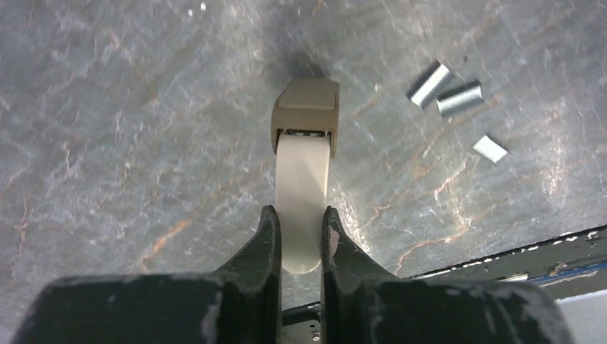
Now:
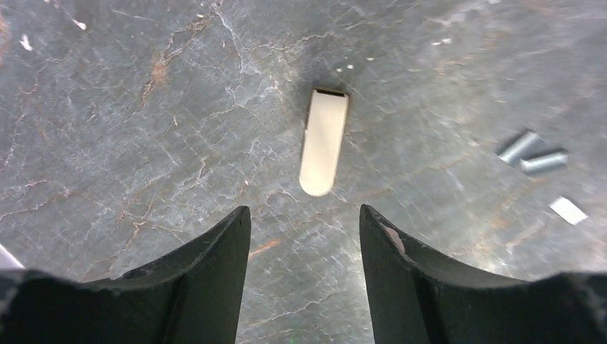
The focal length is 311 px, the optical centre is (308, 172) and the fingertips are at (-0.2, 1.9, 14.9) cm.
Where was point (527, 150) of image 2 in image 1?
[438, 88]
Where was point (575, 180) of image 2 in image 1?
[494, 115]
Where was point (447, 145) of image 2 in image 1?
[348, 92]
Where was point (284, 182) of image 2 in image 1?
[171, 159]
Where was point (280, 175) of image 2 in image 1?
[164, 152]
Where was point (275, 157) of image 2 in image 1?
[149, 132]
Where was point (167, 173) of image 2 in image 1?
[27, 168]
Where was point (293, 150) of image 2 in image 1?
[170, 120]
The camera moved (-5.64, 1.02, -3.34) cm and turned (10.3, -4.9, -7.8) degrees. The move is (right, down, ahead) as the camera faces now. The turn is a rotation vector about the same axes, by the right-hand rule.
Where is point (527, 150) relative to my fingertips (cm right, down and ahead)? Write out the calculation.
Match in image 1: (438, 88)
Lens distortion: small
With the camera's turn undone = (438, 88) rotated by (-10.3, 4.9, 7.8) degrees = (473, 164)
Disparity in x = 473 - 527 = -54 px
Pixels from centre = 473 - 308 = 165 px
Depth = (focal length * move right - pixels from centre * move ahead) / disparity = (311 * (-5.64) - 165 * (-3.34)) / (-54) = (-1754.04 - (-551.1)) / (-54) = -1202.94 / (-54) = 22.3 cm
Right of the camera: about 16.0 cm
Down from the camera: about -1.6 cm
Offset = (right, down, depth) - fingertips = (16.0, -1.6, 22.3) - (-0.2, 1.9, 14.9) = (16.2, -3.5, 7.4) cm
If I closed now, would that point be between the fingertips? no
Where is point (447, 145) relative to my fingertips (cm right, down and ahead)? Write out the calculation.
Match in image 1: (348, 92)
Lens distortion: small
With the camera's turn undone = (348, 92) rotated by (-10.3, 4.9, 7.8) degrees = (381, 156)
Disparity in x = 381 - 447 = -66 px
Pixels from centre = 381 - 308 = 73 px
Depth = (focal length * move right - pixels from centre * move ahead) / disparity = (311 * (-5.64) - 73 * (-3.34)) / (-66) = (-1754.04 - (-243.82)) / (-66) = -1510.22 / (-66) = 22.9 cm
Right of the camera = (x - centre x) * depth / focal length = (447 - 308) * 22.9 / 311 = 10.2 cm
Down from the camera = (y - centre y) * depth / focal length = (145 - 172) * 22.9 / 311 = -2.0 cm
Offset = (right, down, depth) - fingertips = (10.2, -2.0, 22.9) - (-0.2, 1.9, 14.9) = (10.4, -3.9, 8.0) cm
If I closed now, would that point be between the fingertips? no
